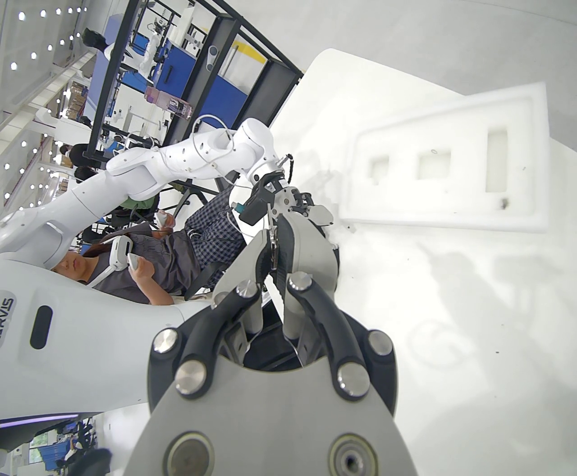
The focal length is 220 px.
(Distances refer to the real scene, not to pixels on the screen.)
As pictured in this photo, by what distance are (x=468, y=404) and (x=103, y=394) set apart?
1.973 ft

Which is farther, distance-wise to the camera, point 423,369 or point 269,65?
point 269,65

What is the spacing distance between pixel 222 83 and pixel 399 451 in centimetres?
211.5

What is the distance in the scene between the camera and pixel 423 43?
99.2 centimetres

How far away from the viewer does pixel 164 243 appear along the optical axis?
974 millimetres

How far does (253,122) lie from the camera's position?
1.407ft

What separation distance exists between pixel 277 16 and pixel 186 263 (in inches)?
100.85

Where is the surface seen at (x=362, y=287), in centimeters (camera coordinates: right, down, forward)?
(15.9, 12.0, 43.1)

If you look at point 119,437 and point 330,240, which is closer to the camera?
point 330,240

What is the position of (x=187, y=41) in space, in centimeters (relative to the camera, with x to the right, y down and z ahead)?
(-104.2, -202.9, 220.1)

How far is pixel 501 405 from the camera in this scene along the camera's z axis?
0.838ft

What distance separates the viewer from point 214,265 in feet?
2.813

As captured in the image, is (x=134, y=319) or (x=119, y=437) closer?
(x=134, y=319)

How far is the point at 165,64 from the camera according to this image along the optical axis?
147.1 centimetres

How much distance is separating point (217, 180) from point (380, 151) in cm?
110.2

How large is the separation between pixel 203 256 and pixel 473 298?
88.0 centimetres

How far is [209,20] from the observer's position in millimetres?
2980

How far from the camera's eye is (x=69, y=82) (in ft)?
13.251

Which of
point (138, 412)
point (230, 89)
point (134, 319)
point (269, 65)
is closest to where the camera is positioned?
point (134, 319)

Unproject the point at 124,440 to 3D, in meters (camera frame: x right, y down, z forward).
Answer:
(-2.212, 2.957, 2.649)

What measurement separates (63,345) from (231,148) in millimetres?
448

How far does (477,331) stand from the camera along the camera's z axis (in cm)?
29.5

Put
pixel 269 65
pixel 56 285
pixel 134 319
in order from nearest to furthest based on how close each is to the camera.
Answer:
1. pixel 56 285
2. pixel 134 319
3. pixel 269 65
